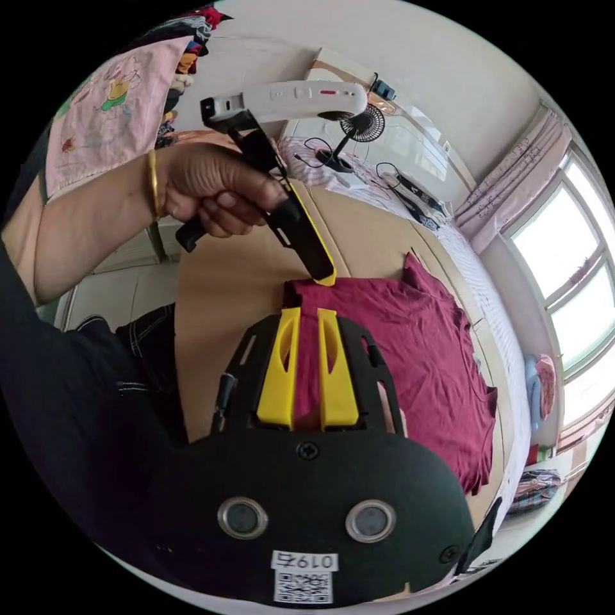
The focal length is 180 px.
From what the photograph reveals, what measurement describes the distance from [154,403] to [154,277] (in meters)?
0.842

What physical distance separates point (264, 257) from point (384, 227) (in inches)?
13.81

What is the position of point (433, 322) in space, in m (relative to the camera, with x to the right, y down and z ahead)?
(0.242, 0.021, 0.290)

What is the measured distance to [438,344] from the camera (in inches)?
10.56

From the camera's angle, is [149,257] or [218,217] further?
[149,257]

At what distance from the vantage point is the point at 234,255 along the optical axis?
8.26 inches

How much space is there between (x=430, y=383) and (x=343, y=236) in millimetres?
286

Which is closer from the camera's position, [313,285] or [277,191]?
[277,191]

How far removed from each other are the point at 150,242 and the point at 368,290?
878mm

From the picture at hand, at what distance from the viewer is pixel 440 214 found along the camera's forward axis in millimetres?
655

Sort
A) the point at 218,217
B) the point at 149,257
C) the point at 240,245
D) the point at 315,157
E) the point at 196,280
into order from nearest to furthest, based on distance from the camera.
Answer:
the point at 218,217, the point at 196,280, the point at 240,245, the point at 315,157, the point at 149,257

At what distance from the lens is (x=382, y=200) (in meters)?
0.562

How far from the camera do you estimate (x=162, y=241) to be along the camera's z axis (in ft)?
2.002

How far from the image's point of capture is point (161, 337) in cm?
16.2

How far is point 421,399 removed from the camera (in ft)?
0.655

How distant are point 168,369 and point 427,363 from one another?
1.122 ft

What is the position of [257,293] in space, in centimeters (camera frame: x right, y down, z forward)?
(-5.3, -2.1, 19.7)

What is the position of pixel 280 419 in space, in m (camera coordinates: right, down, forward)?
(-0.009, 0.039, 0.058)

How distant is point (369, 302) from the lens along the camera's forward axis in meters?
0.238

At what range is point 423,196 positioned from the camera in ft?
2.078

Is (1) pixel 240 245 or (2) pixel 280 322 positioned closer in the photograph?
(2) pixel 280 322

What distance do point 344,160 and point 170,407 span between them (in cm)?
89.9

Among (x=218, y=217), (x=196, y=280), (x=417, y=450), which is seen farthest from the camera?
(x=196, y=280)
